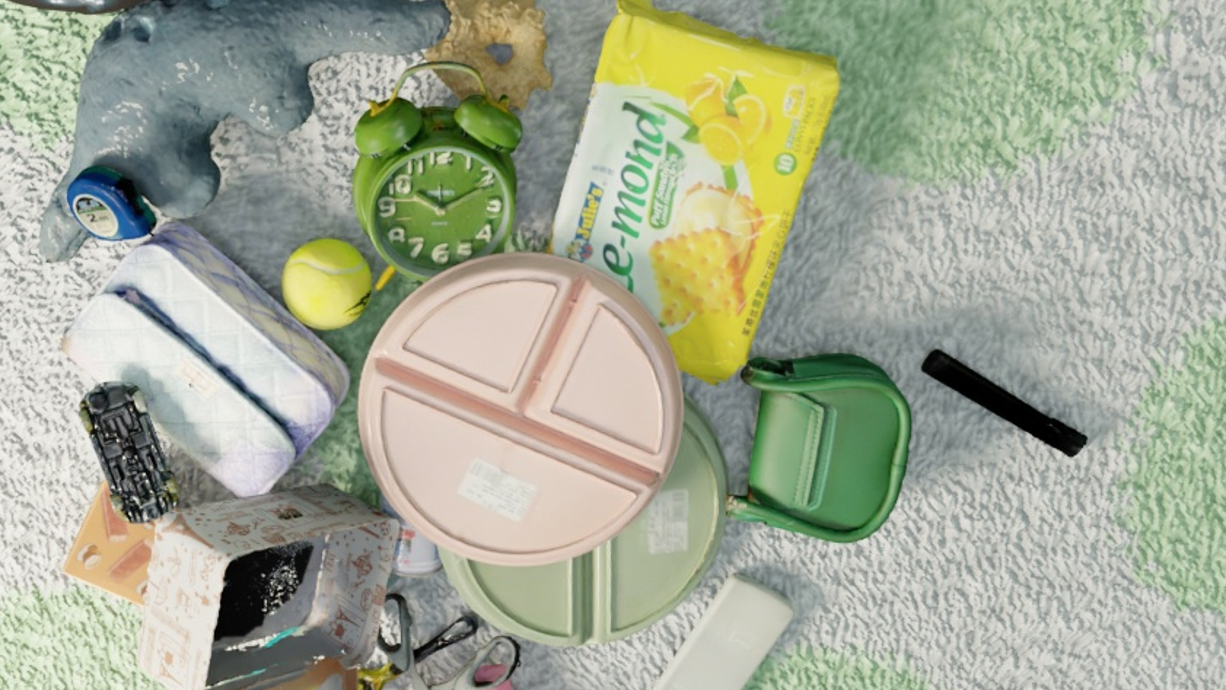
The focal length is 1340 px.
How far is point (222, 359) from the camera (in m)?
0.947
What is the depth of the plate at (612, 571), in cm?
100.1
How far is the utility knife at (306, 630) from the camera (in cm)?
108.5
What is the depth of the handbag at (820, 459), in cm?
97.2
